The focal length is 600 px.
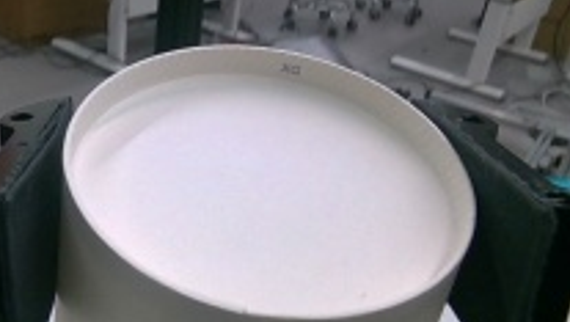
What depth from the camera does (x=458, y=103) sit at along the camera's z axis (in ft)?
8.122

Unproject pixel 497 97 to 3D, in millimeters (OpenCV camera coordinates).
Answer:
(849, -262, 2599)

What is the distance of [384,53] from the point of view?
2936mm

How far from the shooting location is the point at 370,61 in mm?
2800

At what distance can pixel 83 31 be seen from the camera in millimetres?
2557

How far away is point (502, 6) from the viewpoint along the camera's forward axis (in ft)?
8.118

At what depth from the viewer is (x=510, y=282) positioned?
0.086 metres

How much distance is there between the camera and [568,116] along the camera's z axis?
256.1 cm

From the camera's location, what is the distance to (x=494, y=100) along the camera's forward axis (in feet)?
8.523

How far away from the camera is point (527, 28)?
3191mm
